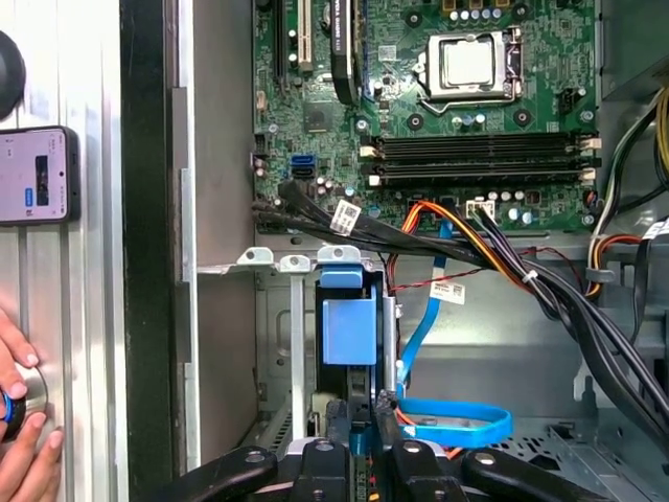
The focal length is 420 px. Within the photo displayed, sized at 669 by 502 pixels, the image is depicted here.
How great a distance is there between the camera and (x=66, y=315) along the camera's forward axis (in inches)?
13.77

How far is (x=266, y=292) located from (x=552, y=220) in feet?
0.712

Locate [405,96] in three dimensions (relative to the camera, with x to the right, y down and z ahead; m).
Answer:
(0.052, -0.116, 0.299)

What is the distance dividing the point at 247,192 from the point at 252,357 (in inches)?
4.82

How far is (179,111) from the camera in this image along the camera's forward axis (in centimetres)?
15.9

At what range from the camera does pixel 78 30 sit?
34.3 centimetres

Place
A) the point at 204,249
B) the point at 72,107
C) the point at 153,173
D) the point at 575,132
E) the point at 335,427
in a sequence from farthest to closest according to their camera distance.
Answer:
the point at 72,107 → the point at 575,132 → the point at 204,249 → the point at 153,173 → the point at 335,427

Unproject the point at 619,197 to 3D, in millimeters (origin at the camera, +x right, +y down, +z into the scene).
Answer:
(197, -41, 282)

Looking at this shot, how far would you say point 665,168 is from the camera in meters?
0.258

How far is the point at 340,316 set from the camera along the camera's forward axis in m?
0.166

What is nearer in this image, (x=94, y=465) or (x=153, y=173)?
(x=153, y=173)

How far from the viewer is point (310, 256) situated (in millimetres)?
316

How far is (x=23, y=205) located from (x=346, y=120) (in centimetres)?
27.4

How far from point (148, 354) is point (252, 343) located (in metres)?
0.160

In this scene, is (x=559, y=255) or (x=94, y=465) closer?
(x=559, y=255)

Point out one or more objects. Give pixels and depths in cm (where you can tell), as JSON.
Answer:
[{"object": "blue data cable", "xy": [460, 433]}, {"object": "phone", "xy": [37, 172], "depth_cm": 33.6}, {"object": "silver drive cage", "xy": [298, 356], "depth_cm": 17.1}]

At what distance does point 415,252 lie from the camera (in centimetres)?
24.5

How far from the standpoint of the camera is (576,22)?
28.6 cm
